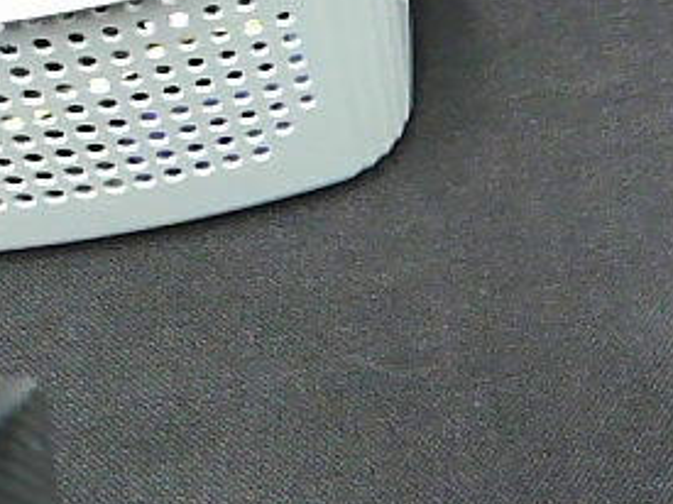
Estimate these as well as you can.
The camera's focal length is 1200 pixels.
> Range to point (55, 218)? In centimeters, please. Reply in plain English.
Relative to the camera, point (55, 218) sits at a depth of 43.9 centimetres.
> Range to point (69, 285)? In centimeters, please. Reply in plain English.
Relative to the camera, point (69, 285) sits at a depth of 44.9 centimetres.
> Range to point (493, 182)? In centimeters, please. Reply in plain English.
Relative to the camera, point (493, 182) sits at a depth of 44.1 centimetres.
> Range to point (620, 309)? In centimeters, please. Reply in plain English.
Relative to the camera, point (620, 309) sits at a depth of 40.0 centimetres.
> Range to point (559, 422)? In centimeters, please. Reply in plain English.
Relative to the camera, point (559, 422) sits at a depth of 38.2 centimetres.
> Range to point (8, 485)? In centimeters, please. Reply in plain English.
Relative to the camera, point (8, 485) sits at a depth of 10.9 centimetres.
